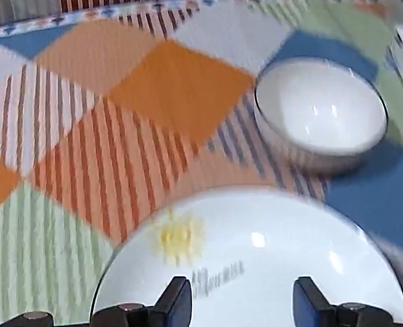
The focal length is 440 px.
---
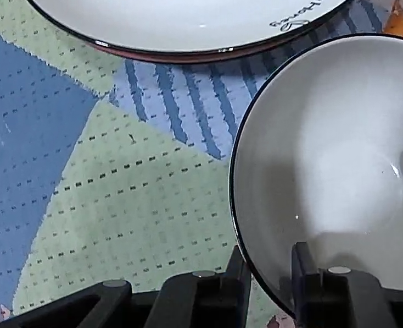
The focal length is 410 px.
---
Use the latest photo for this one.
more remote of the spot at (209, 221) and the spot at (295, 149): spot at (209, 221)
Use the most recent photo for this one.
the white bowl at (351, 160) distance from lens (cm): 17
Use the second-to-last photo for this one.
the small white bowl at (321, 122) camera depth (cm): 41
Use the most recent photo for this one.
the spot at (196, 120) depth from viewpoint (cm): 20
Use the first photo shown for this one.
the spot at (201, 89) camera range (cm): 46
